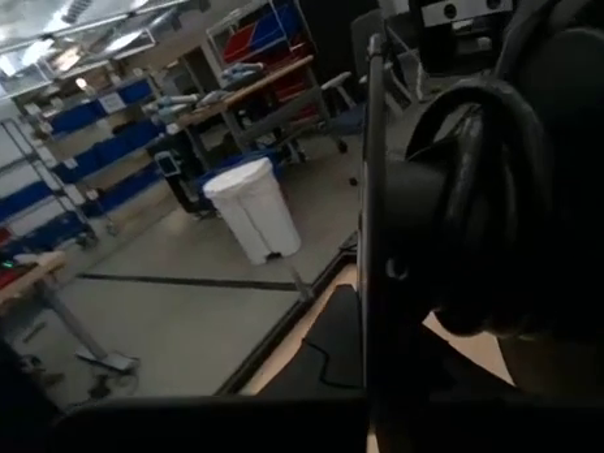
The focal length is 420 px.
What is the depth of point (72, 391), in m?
2.379
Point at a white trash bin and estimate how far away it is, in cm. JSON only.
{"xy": [242, 193], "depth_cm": 255.3}
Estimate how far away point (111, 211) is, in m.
5.051
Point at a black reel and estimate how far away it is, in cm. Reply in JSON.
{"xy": [512, 249], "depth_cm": 10.0}
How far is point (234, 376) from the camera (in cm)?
59.4
